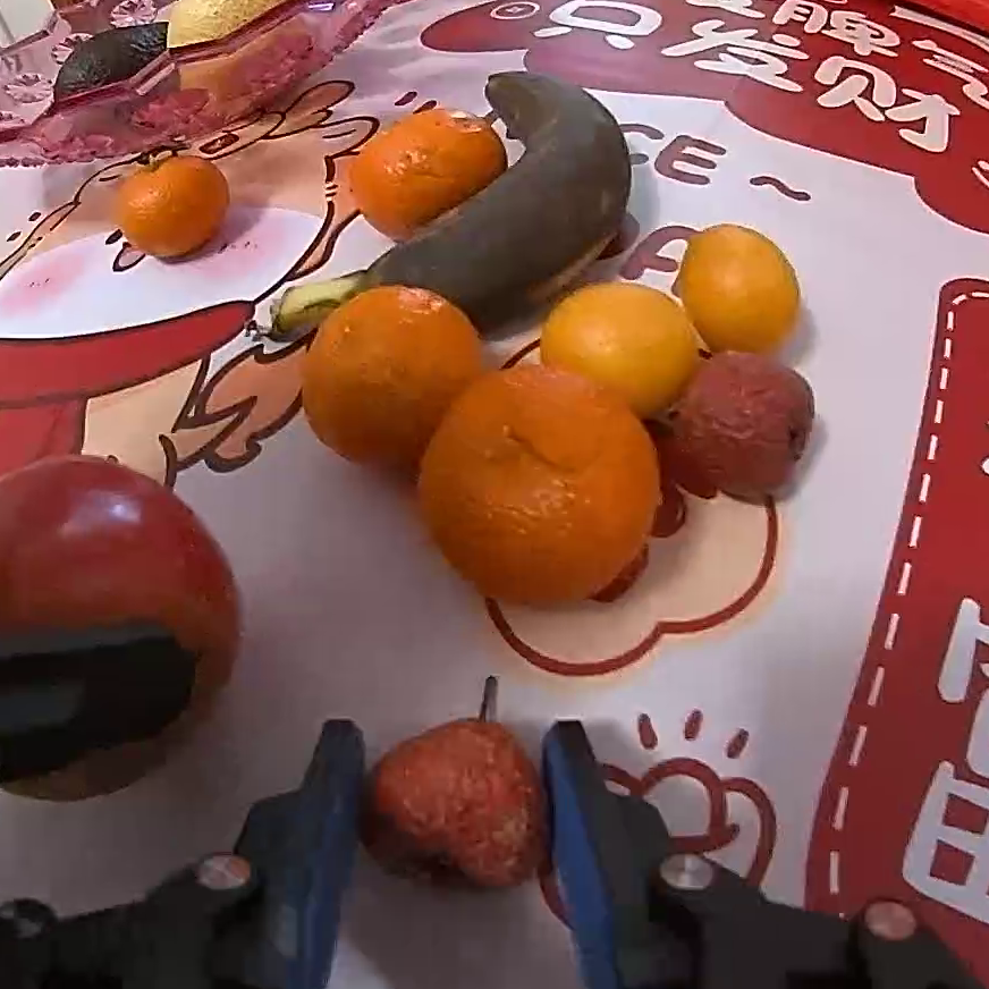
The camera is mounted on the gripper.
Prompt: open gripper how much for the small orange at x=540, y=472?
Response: ~4.3 cm

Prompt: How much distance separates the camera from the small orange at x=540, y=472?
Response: ~11.5 cm

